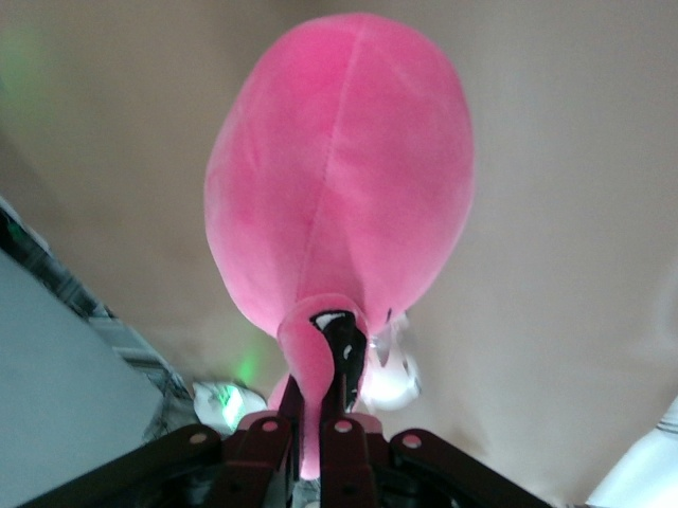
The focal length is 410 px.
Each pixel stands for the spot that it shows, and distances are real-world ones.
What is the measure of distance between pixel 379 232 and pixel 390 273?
0.067ft

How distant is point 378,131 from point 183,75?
378 mm

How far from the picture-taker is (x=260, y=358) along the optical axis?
1.008m

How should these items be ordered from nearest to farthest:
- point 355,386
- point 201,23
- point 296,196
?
point 355,386, point 296,196, point 201,23

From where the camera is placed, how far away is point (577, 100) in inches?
16.26

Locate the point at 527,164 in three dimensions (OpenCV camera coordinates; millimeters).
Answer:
(217, -110, 480)

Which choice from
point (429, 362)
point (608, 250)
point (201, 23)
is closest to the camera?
point (201, 23)

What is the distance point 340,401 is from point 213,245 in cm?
11.9

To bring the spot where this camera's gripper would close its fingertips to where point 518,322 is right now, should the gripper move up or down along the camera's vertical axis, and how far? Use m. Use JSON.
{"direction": "down", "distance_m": 0.049}

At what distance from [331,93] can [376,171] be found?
0.044 meters

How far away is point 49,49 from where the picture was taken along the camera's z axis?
0.482 metres

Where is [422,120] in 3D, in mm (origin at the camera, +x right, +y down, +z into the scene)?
(40, -69, 203)

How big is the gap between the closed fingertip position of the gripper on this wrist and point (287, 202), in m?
0.094

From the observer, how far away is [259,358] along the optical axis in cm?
101.0

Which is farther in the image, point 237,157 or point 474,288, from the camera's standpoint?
point 474,288

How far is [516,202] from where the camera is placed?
1.715ft

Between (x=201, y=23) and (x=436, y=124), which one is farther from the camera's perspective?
(x=201, y=23)

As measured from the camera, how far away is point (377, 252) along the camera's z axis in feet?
0.629

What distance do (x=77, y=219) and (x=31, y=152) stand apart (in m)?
0.141

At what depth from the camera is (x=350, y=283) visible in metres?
0.184

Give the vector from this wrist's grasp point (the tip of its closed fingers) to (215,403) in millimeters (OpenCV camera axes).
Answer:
(-340, 340, 967)

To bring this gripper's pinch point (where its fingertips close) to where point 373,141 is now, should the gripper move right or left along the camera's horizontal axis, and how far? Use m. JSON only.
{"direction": "right", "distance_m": 0.025}

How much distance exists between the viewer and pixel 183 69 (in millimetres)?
470

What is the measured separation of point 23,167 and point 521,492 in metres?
0.805

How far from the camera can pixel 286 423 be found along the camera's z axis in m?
0.121

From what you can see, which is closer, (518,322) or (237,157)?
(237,157)

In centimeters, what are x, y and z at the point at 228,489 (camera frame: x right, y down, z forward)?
(-2.4, 4.8, 8.5)
